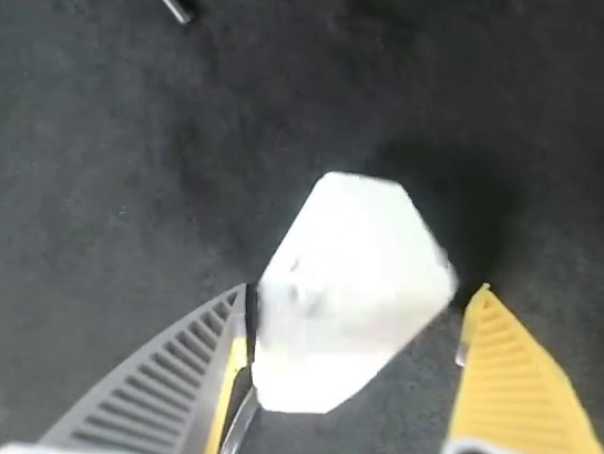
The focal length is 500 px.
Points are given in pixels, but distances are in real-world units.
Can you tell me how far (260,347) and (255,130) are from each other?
0.167 feet

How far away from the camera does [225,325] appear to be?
106mm

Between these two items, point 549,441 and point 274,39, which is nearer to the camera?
point 549,441

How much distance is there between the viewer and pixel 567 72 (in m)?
0.105

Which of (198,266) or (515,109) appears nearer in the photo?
(515,109)

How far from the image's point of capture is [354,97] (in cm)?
11.3

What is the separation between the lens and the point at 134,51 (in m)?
0.117

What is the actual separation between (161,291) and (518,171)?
93 mm

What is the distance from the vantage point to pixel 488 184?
114 millimetres

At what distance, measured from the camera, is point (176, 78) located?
11.7 cm

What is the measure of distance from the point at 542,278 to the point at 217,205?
0.256 ft

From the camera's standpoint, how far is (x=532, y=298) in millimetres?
121

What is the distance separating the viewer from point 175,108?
11.9 centimetres

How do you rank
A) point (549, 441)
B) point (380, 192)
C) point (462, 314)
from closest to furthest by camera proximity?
point (549, 441) < point (380, 192) < point (462, 314)

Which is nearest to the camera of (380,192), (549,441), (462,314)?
(549,441)

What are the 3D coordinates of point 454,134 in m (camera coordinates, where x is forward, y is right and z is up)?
(0.112, 0.033, 0.020)

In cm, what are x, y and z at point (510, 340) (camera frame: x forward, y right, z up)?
(10.4, 4.2, -2.3)

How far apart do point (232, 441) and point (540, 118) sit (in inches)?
4.65

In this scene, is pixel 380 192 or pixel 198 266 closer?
pixel 380 192

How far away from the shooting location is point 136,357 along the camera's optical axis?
0.095 metres

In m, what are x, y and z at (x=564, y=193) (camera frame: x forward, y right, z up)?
(0.112, 0.056, 0.007)

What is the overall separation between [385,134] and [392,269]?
0.032 m
